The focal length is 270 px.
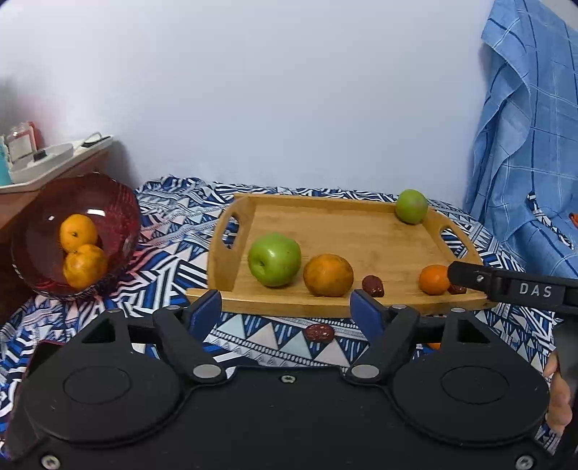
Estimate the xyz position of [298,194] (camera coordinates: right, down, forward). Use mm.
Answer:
(22, -72, 580)

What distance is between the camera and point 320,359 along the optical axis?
22.6 cm

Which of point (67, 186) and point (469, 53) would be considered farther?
point (469, 53)

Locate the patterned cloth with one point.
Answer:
(173,213)

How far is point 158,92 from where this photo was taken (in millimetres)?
517

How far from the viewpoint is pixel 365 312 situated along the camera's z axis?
0.119 meters

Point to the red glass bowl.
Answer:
(119, 202)

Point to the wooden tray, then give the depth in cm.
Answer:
(325, 220), 43.2 cm

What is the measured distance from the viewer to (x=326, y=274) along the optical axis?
0.255 meters

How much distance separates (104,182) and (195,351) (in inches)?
15.95

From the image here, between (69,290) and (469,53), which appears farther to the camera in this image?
(469,53)

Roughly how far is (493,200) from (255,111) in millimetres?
610

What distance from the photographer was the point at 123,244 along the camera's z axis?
327mm

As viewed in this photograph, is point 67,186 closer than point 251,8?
Yes

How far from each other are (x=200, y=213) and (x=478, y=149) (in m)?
0.682

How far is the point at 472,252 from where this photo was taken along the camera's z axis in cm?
31.7

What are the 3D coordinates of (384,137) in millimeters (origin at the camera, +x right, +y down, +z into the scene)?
(228, -213, 583)

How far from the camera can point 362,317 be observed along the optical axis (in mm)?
122

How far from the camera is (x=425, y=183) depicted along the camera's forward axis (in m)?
0.641

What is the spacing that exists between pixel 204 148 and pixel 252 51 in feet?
0.818
